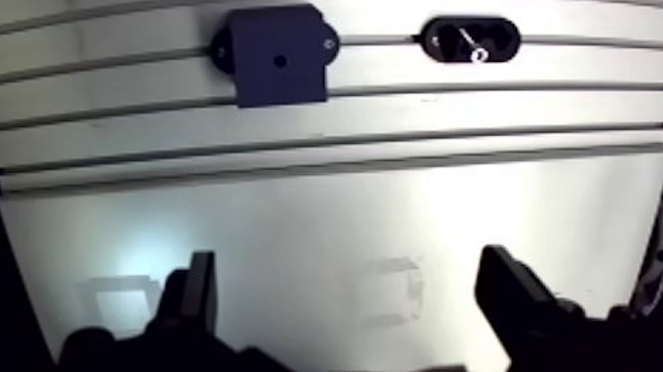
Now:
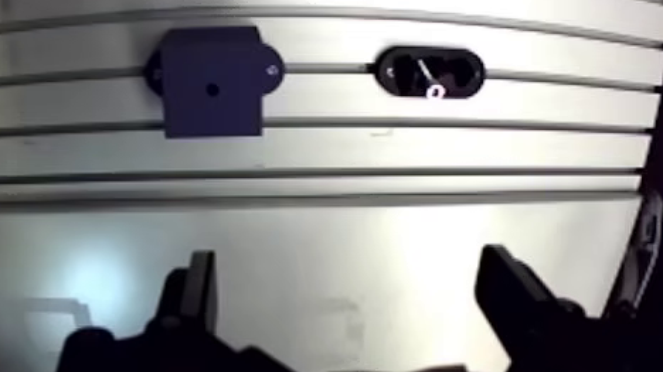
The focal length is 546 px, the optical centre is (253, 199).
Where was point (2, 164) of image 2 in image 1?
[70, 148]
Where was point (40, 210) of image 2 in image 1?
[110, 189]
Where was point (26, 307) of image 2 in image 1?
[94, 287]
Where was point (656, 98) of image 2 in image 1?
out of view
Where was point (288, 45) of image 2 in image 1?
[341, 20]
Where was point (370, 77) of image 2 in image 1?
[417, 46]
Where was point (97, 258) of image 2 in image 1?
[163, 234]
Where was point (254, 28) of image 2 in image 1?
[310, 6]
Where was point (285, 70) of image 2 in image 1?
[340, 42]
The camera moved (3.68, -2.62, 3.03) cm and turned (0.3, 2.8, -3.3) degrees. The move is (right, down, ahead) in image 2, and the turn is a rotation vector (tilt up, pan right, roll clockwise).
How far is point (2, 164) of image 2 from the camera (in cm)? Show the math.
Same point in image 1: (70, 148)
Lens distortion: too large to triangulate
Depth by eye ~ 48.9 cm
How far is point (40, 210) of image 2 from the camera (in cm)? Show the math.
Same point in image 1: (110, 189)
Lens distortion: too large to triangulate
Depth by eye ~ 50.2 cm
